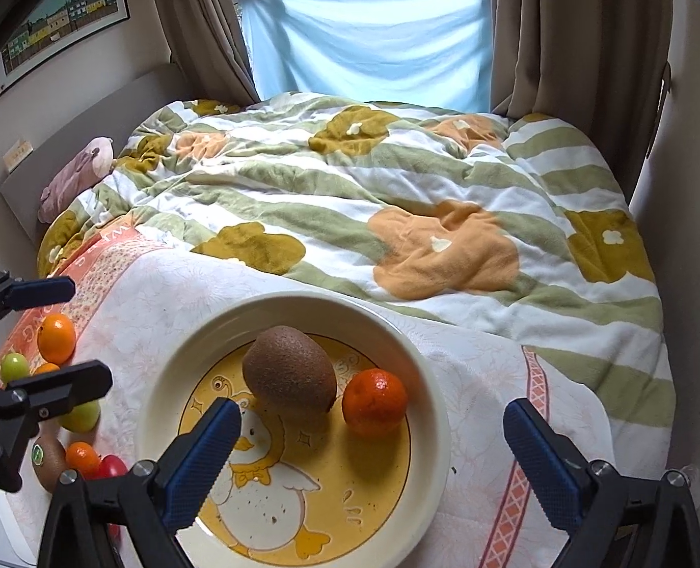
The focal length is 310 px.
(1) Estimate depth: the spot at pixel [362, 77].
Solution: ~115 cm
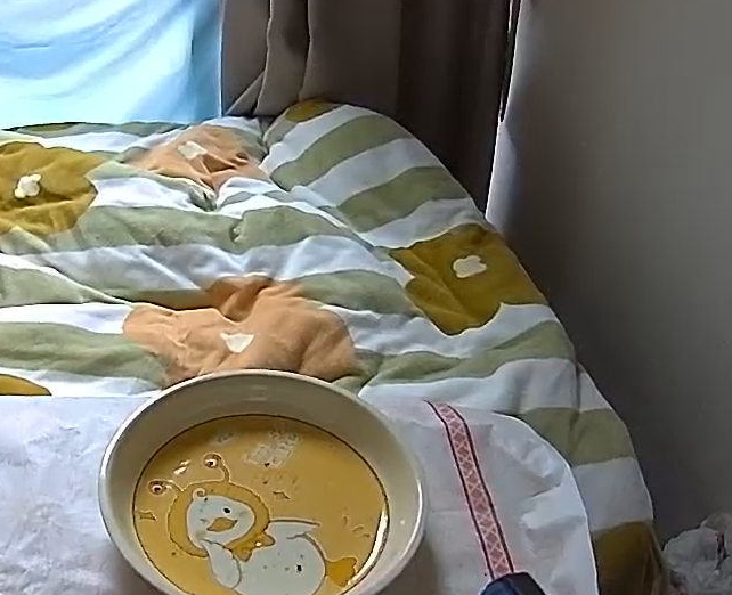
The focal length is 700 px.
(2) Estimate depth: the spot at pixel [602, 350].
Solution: ~119 cm
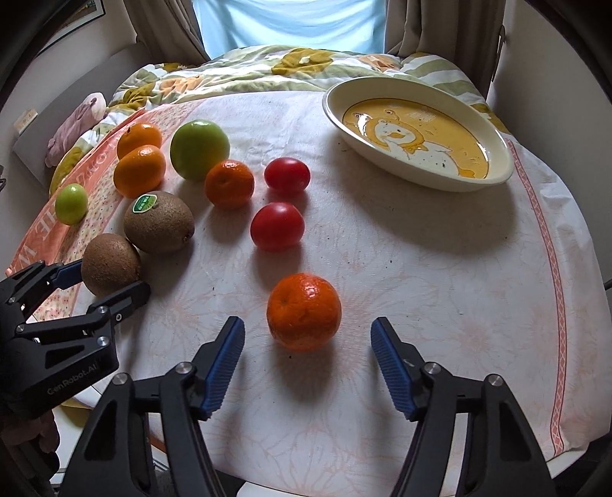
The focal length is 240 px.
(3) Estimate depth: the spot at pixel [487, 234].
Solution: ~15 cm
